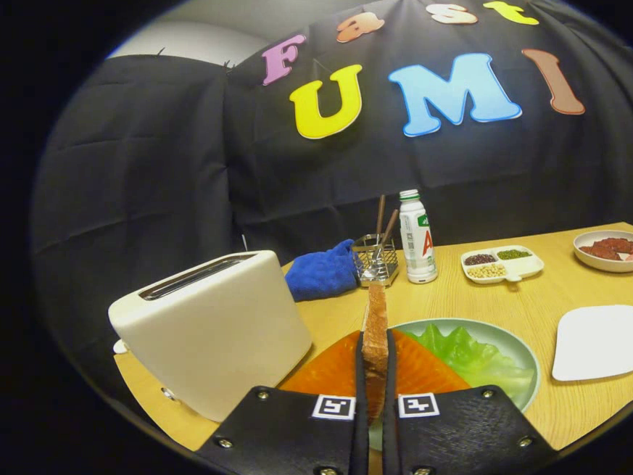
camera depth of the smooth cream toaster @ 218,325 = 19.3 centimeters
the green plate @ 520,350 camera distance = 14.5 centimeters
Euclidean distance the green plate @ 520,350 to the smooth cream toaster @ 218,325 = 29.6 centimeters
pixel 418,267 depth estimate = 42.9 centimeters
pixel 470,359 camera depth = 16.4 centimeters
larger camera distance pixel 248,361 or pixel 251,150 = pixel 251,150
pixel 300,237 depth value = 89.3 centimeters
